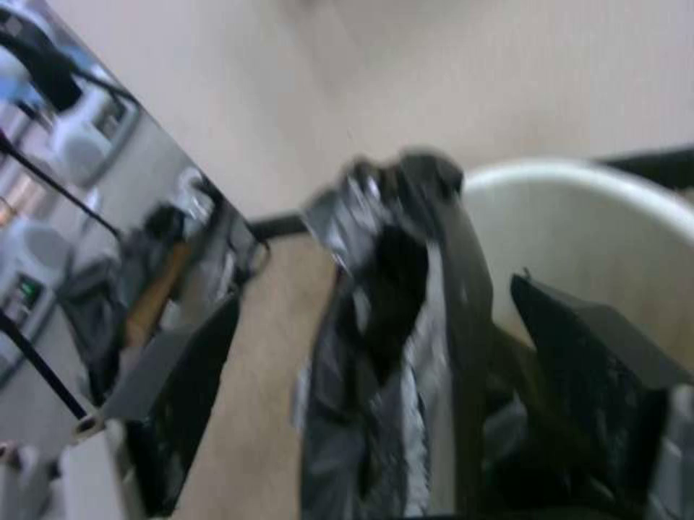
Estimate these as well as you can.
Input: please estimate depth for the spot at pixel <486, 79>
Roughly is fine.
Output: 17 inches
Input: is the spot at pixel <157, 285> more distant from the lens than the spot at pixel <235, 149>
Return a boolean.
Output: true
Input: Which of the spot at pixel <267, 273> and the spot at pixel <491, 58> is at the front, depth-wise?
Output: the spot at pixel <491, 58>
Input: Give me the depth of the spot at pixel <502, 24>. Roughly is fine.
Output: 15 inches
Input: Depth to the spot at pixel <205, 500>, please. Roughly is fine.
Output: 25 inches
